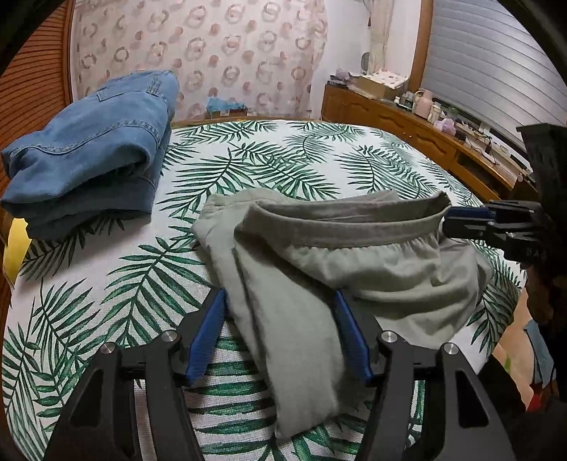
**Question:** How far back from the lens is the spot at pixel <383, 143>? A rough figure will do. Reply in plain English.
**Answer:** Roughly 406 millimeters.

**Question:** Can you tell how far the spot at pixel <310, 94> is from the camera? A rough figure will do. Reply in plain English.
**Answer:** Its depth is about 1946 millimeters.

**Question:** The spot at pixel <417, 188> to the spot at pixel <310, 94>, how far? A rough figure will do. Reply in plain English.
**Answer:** They're about 2119 millimeters apart.

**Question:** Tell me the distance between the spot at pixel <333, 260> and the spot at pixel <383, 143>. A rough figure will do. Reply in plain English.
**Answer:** Best guess: 396 millimeters.

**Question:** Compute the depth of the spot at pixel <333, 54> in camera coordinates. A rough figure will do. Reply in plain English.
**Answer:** It's 1684 millimeters away.

